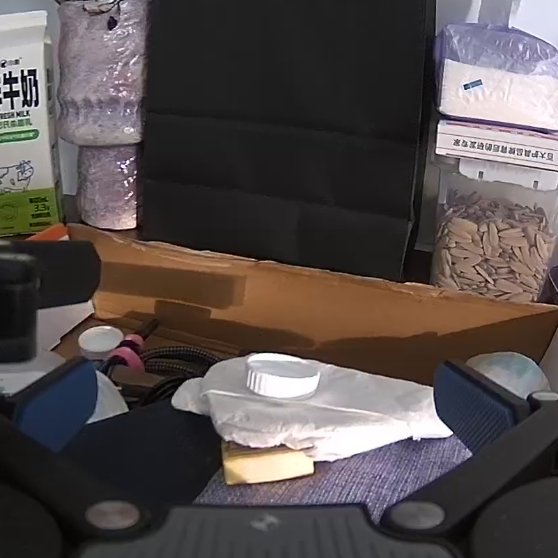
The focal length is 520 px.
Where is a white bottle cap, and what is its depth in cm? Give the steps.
Location: (272, 375)
Edges: (246, 375), (318, 375)
Apparent span = 318 - 246 = 72 px
True span: about 2.8 cm
Distance = focal length * true span / apparent span = 520 * 2.8 / 72 = 20.2 cm
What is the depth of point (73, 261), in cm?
13.9
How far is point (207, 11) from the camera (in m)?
0.420
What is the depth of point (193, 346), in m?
0.328
